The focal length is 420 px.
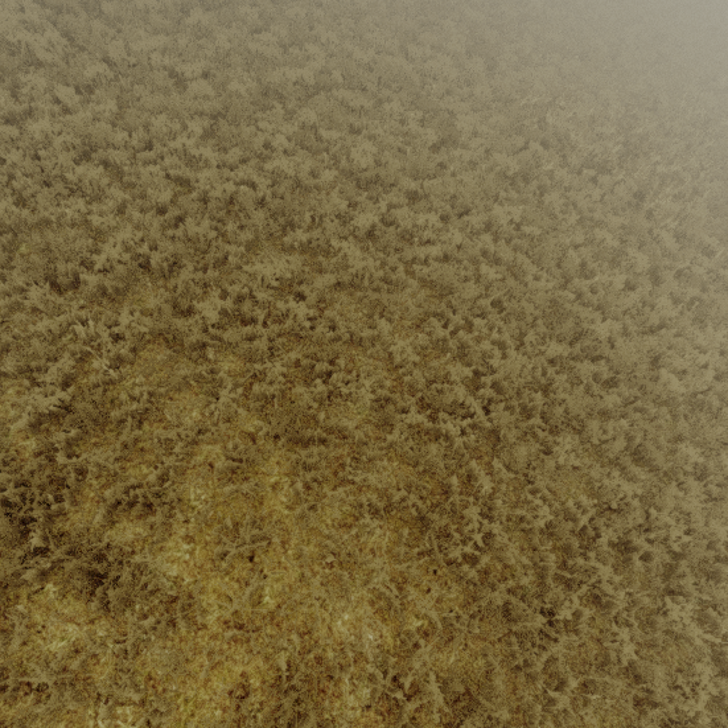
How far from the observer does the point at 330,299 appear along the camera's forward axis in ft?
26.5

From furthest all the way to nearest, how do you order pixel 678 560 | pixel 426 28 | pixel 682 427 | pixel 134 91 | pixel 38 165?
pixel 426 28
pixel 134 91
pixel 38 165
pixel 682 427
pixel 678 560

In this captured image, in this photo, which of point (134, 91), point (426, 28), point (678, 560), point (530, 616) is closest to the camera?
point (530, 616)

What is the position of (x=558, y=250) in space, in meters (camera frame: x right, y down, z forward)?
(4.44, -2.61, 9.51)

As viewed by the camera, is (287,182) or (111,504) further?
(287,182)

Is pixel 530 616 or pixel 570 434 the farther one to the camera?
pixel 570 434

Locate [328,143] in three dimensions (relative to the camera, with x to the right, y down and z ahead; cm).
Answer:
(-88, -550, 1044)

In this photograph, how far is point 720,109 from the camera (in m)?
17.2

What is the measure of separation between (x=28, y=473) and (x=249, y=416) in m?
2.79

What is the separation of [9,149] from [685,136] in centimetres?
1943

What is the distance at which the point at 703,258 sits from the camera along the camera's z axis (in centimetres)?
1061

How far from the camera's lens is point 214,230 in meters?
8.36

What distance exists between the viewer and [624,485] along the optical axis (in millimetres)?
6656

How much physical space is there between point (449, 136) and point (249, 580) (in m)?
11.6

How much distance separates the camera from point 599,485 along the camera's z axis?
22.2 feet

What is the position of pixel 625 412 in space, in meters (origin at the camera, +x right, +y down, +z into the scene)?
(4.90, 0.91, 7.84)

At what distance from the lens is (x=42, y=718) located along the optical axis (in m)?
4.49

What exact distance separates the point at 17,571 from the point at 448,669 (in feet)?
16.9

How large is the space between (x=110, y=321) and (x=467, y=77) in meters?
13.5

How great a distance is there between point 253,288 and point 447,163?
6.49 m

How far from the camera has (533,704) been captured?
17.2 ft

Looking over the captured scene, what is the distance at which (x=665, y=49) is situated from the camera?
62.5 ft

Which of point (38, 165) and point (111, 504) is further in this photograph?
point (38, 165)
